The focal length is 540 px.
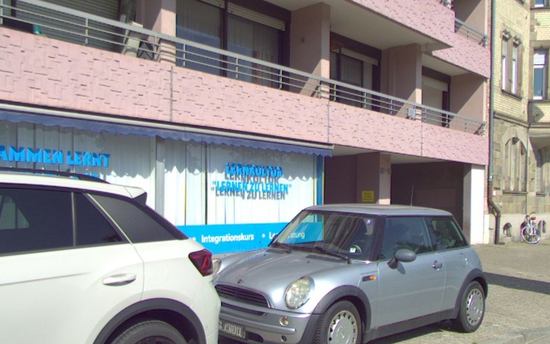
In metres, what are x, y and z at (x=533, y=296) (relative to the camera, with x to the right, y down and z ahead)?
(4.21, 1.99, 9.29)

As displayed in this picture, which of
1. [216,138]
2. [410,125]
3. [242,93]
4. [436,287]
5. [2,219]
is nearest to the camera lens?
[2,219]

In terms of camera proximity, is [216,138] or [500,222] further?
[500,222]

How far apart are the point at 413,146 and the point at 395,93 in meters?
1.72

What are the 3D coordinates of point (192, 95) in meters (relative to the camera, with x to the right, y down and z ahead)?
(-1.42, -1.25, 9.29)

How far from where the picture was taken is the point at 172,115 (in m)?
8.93

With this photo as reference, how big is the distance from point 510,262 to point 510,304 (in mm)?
5643

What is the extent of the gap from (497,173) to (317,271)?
52.7 ft

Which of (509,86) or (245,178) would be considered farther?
(509,86)

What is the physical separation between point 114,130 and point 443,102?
14133 millimetres

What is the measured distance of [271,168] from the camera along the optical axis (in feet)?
36.5

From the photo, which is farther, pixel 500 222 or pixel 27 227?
pixel 500 222

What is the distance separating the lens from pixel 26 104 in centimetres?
693

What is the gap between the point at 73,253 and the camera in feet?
9.62

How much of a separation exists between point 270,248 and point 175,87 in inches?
166

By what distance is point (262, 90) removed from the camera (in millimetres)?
10592

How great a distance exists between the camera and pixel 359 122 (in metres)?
13.1

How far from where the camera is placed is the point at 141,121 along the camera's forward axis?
8.28 meters

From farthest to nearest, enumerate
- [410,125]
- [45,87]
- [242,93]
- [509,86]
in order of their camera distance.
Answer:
[509,86]
[410,125]
[242,93]
[45,87]

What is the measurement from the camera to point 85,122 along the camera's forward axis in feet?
24.9

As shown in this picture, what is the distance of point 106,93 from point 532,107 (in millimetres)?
18581

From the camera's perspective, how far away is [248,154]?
10.7 metres

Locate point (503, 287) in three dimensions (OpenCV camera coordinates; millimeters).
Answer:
(4029, 1989, 10002)
